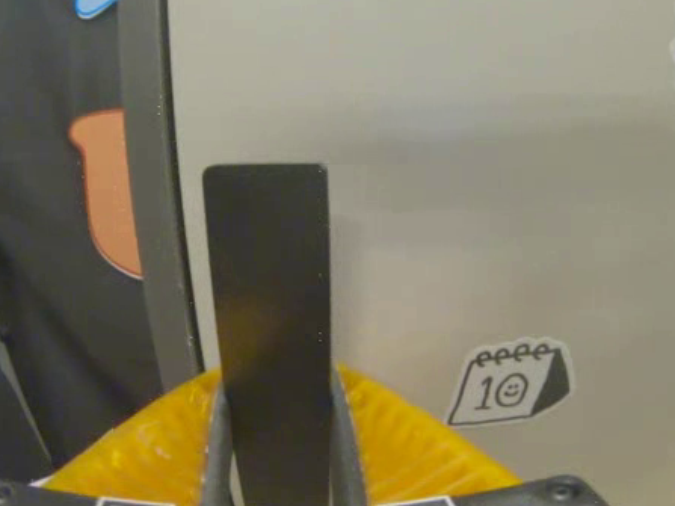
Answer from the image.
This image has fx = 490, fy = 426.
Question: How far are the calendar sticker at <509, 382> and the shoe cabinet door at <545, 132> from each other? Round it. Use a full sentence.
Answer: As the crow flies, the calendar sticker at <509, 382> to the shoe cabinet door at <545, 132> is 4 inches.

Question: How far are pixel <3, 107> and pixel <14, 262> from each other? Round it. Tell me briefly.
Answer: As the crow flies, pixel <3, 107> to pixel <14, 262> is 14 inches.

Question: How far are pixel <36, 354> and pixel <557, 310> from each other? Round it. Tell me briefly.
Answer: As the crow flies, pixel <36, 354> to pixel <557, 310> is 40 inches.

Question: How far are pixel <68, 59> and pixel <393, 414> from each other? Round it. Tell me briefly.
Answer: As the crow flies, pixel <68, 59> to pixel <393, 414> is 34 inches.

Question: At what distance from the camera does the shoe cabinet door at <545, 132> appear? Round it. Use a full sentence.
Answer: From the lens, the shoe cabinet door at <545, 132> is about 6 inches away.

